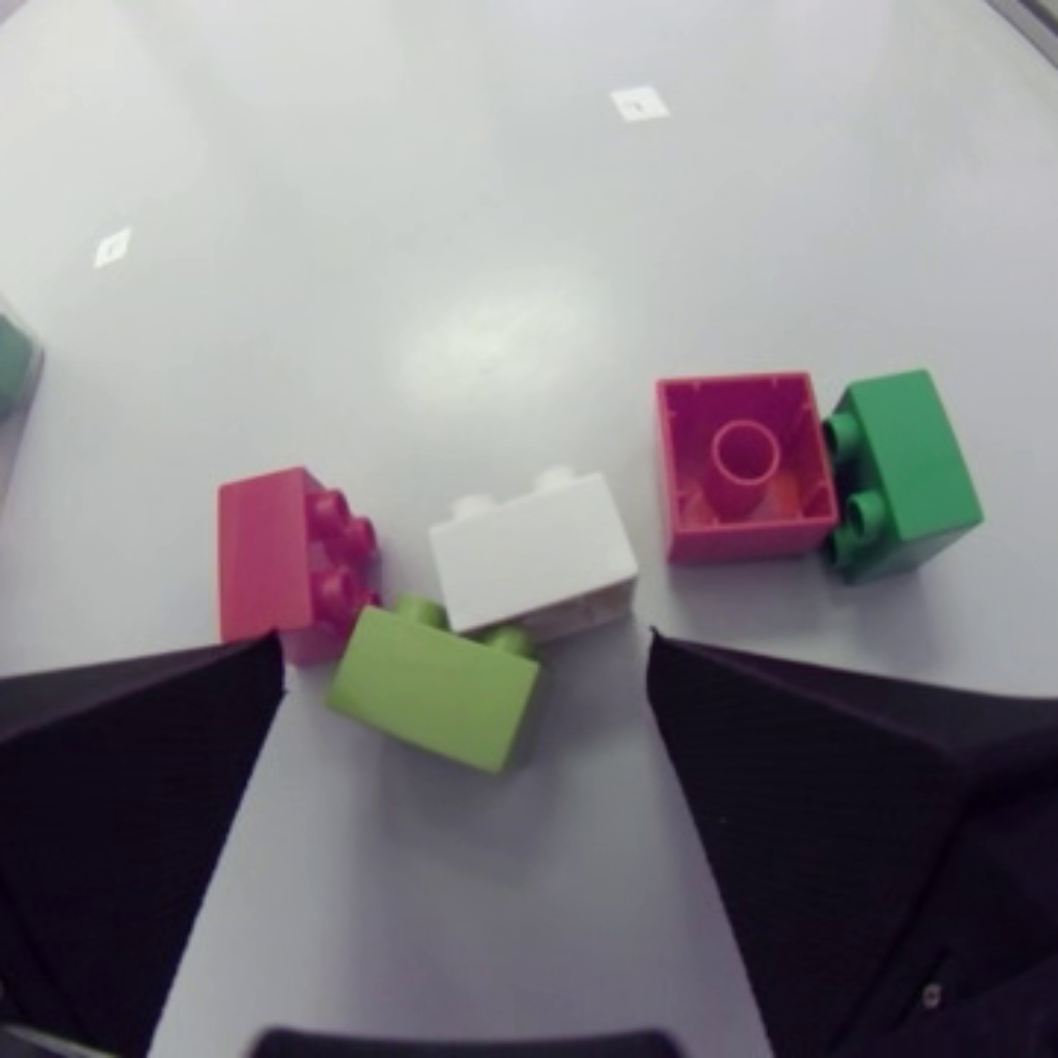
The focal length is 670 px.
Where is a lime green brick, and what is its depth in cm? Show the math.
Pixel: (433, 683)
Opposite edges: (411, 746), (452, 632)
Size in the image = sqrt((452 - 411)**2 + (746 - 632)**2) = 121 px
True size ~ 2.0 cm
Distance = focal length * true size / size in the image = 670 * 2.0 / 121 = 11.1 cm
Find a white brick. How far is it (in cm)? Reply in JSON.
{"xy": [536, 556], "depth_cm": 10.8}
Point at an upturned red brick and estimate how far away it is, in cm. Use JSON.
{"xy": [742, 465], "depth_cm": 12.4}
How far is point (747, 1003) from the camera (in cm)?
9.3
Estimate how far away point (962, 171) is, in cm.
15.5
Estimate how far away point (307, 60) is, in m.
0.242
